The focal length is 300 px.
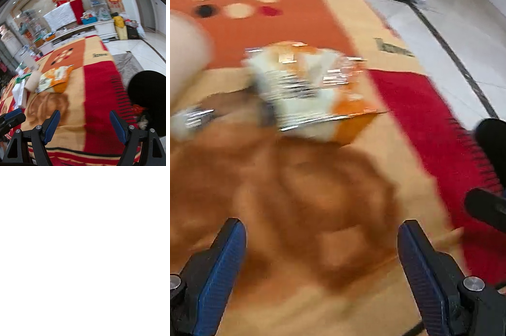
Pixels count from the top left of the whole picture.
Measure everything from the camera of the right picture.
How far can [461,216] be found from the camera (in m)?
0.242

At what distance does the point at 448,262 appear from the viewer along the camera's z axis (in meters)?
0.090

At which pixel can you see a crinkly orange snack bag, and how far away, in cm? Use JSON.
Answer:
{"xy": [310, 90], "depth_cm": 19.9}

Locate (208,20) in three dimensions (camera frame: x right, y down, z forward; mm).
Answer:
(-146, -166, 283)

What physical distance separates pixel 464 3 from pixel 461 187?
2978mm

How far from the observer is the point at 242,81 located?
0.247 meters

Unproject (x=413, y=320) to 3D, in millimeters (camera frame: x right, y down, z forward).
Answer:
(53, 105, 182)

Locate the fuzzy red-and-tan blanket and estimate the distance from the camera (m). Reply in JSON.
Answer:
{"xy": [277, 206], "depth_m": 0.198}

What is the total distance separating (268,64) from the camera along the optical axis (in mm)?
195

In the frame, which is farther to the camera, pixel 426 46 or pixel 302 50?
pixel 426 46

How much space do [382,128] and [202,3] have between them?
26.9cm

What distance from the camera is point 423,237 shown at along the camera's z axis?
0.103 meters

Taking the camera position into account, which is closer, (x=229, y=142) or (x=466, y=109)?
(x=229, y=142)

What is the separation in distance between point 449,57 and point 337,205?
1.631 meters

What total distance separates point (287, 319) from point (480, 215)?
13.3 centimetres

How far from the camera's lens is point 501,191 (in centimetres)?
27.9

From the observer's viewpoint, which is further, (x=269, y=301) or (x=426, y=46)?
(x=426, y=46)

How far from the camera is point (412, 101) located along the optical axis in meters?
0.312

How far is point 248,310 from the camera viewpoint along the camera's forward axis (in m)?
0.155
